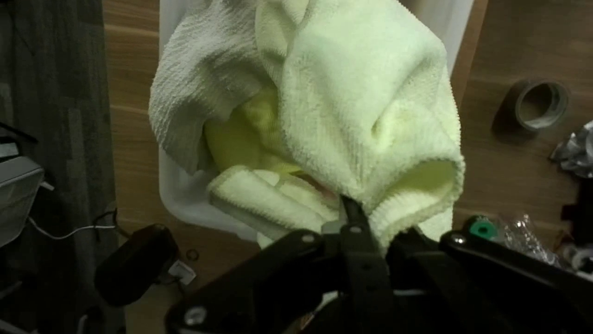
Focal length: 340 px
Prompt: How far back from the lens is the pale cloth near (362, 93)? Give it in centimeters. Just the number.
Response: 15.8

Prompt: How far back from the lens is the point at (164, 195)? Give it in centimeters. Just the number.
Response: 38.7

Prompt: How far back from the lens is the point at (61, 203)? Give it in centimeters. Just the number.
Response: 178.3

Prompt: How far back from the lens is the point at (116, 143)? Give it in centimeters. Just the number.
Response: 77.2

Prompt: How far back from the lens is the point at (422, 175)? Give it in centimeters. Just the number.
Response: 14.8

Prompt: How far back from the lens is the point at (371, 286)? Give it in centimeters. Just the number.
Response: 9.0

